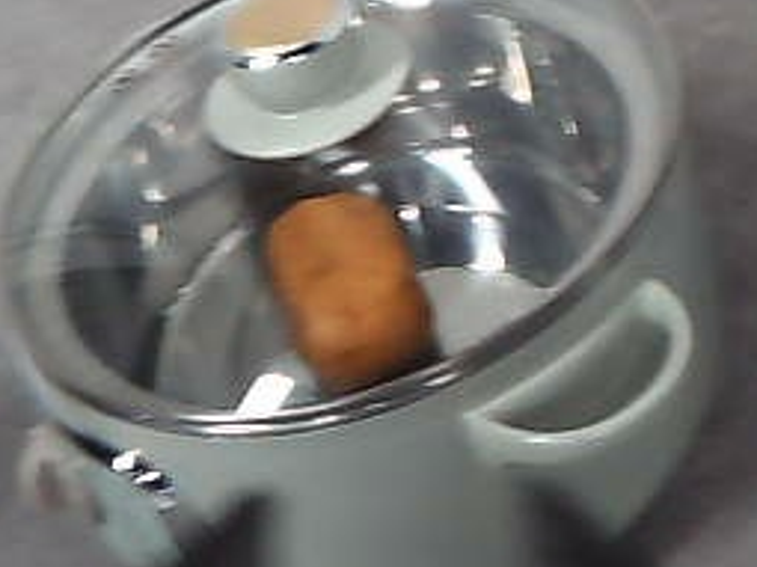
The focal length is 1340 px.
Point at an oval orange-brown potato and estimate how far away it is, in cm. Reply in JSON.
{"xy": [345, 283], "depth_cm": 46.8}
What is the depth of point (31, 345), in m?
0.43
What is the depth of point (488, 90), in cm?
53.1
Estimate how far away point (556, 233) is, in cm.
53.1
